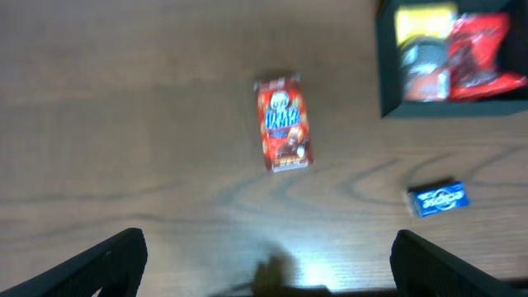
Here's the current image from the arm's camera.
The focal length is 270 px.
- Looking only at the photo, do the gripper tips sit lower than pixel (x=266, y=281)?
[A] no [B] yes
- A
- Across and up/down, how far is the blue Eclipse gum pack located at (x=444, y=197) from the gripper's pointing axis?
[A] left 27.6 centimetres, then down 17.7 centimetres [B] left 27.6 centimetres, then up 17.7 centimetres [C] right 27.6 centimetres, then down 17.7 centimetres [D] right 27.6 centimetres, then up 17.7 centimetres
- C
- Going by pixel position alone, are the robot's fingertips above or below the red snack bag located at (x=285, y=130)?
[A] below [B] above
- A
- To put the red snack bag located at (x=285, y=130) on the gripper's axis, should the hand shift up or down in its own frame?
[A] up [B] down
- B
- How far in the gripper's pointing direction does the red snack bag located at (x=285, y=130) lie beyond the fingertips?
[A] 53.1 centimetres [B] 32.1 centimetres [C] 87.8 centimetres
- B
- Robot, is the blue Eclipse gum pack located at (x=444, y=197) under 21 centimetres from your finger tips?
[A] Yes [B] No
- B
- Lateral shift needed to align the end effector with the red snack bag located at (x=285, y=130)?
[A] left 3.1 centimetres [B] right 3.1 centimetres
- B
